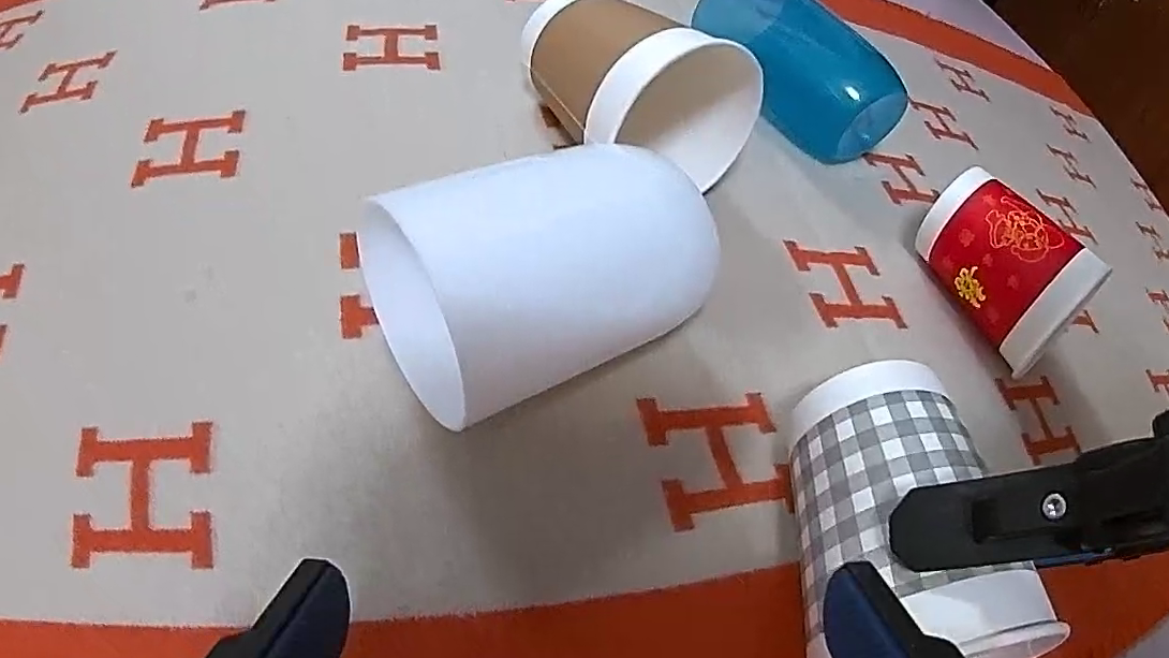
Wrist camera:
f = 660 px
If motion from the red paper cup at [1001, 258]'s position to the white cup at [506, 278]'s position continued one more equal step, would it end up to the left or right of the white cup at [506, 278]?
left
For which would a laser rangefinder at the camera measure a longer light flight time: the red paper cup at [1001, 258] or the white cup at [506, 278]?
the red paper cup
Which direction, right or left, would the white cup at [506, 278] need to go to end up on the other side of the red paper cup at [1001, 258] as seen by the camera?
right
